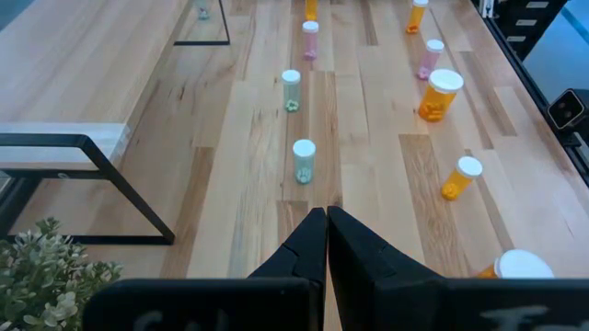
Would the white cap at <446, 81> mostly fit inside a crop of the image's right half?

yes

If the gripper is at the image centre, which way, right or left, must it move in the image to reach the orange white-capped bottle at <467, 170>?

right

